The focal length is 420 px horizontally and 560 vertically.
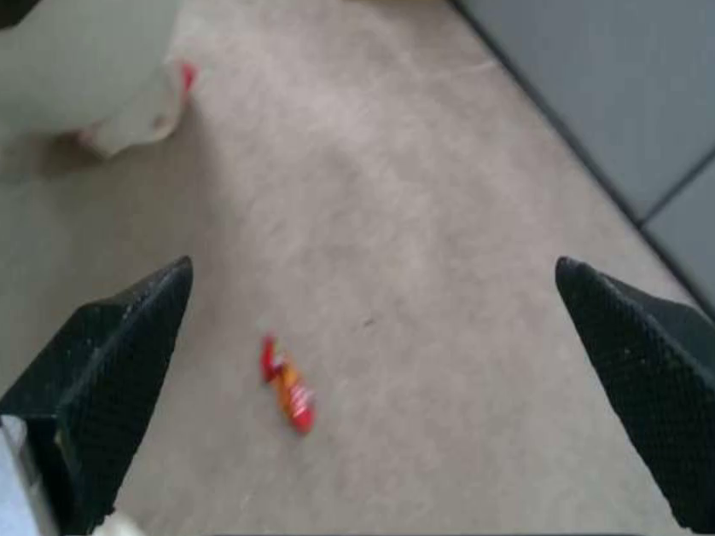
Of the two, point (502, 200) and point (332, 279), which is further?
point (502, 200)

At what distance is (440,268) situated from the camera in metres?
0.52

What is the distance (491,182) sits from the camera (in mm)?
661

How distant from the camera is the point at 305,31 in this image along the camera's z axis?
64.0 centimetres

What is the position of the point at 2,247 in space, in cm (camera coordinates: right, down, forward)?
(-28.7, -1.2, 31.9)

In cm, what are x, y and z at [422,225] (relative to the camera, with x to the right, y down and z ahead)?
(8.3, -4.2, 54.5)

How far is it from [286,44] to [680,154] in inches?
26.45

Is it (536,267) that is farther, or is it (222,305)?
(536,267)

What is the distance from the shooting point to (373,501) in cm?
35.2

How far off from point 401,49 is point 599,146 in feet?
1.35

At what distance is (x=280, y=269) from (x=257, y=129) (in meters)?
0.15

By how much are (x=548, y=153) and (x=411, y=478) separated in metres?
0.60

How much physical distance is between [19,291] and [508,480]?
451 mm

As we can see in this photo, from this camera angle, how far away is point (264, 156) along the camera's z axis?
0.48m

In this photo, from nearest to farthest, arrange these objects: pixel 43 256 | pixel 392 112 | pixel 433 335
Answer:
1. pixel 43 256
2. pixel 433 335
3. pixel 392 112

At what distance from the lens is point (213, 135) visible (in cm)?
46.6

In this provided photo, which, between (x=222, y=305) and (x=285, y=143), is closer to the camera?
(x=222, y=305)

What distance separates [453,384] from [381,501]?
0.437 feet

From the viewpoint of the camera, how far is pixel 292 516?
320mm

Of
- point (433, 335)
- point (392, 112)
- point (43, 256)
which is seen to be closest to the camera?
point (43, 256)

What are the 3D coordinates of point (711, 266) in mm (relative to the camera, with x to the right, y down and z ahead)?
(604, -2, 732)

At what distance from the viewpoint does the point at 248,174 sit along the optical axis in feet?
1.52

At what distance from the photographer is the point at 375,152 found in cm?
57.6
